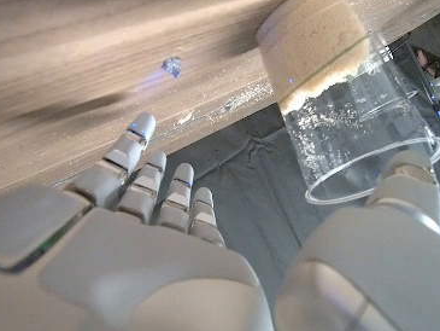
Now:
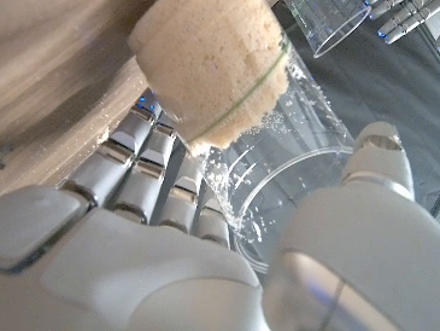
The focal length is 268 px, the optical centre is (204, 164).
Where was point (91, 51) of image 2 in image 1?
[253, 22]
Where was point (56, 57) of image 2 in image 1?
[246, 13]
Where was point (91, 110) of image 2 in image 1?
[208, 79]
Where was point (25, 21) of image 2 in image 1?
out of view
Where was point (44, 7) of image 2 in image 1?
out of view
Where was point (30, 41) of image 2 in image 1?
out of view
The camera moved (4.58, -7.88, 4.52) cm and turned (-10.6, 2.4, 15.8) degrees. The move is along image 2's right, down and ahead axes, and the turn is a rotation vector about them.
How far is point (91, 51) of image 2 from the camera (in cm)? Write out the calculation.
Same point in image 1: (253, 22)
Lens distortion: small, but non-square pixels can throw off triangulation
Estimated depth ~ 11.6 cm
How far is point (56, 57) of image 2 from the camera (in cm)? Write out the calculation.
Same point in image 1: (246, 13)
Lens distortion: small, but non-square pixels can throw off triangulation
Estimated depth ~ 9.8 cm
